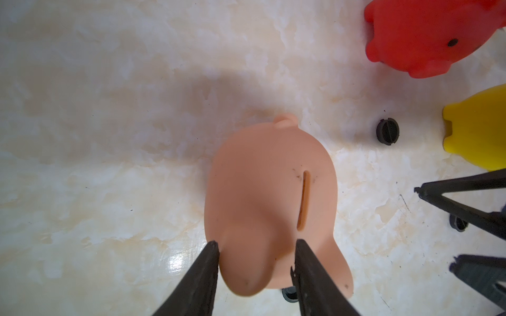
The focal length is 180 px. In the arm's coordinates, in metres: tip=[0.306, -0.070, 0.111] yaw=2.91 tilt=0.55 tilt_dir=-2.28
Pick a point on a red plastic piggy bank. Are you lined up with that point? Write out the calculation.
Red plastic piggy bank: at (427, 33)
Where the gripper would land: (255, 251)
Gap right in the picture ≈ 0.182 m
Gap up in the picture ≈ 0.157 m
Picture right, in the arm's axes = (cos(yaw), sin(yaw)) = (cos(2.91), sin(2.91)) = (-0.973, 0.230)
Picture up, in the arm's axes = (-sin(yaw), cos(yaw)) = (-0.230, -0.973)
Move = gap right × picture right + gap up × picture up = 0.182 × (-0.973, 0.230) + 0.157 × (-0.230, -0.973) = (-0.213, -0.111) m
New position = tip + move = (0.306, -0.070) + (-0.213, -0.111) = (0.093, -0.181) m
Length of the move = √((-0.213)² + (-0.111)²) = 0.240 m
Lined up (within 0.02 m)? 0.240 ≥ 0.02, so no
